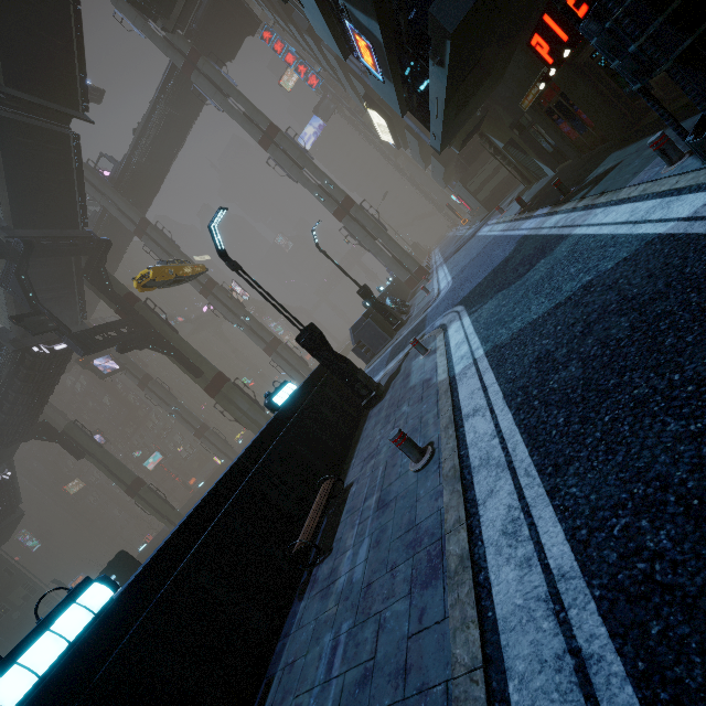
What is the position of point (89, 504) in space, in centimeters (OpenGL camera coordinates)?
(-5953, -3432, -7988)

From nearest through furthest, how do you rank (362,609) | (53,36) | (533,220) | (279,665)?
(362,609) → (279,665) → (533,220) → (53,36)

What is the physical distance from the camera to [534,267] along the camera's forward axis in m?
7.89

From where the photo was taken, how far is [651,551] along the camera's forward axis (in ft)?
6.71

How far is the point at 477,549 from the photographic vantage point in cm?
315

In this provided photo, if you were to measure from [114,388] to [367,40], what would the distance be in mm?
78737

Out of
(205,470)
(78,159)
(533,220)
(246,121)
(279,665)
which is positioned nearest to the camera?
(279,665)

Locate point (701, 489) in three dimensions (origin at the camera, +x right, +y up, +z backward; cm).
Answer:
(205, -80, -208)

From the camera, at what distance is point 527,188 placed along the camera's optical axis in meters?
19.4

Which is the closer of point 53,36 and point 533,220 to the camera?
point 533,220

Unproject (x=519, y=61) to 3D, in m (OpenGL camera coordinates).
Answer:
(5.07, 8.92, -10.79)

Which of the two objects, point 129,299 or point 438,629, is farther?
point 129,299

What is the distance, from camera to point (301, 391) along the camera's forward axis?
955 centimetres

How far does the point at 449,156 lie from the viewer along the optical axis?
28.0 meters

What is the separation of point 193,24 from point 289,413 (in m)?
39.4

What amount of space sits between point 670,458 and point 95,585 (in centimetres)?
561

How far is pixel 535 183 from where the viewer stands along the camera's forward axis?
59.5 ft

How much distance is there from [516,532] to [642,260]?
3.84 meters

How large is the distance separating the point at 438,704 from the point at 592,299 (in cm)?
470

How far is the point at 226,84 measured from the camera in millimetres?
30531

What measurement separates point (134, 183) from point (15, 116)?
18992 millimetres

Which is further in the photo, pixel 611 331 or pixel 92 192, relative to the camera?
pixel 92 192

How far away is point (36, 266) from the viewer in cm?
2316
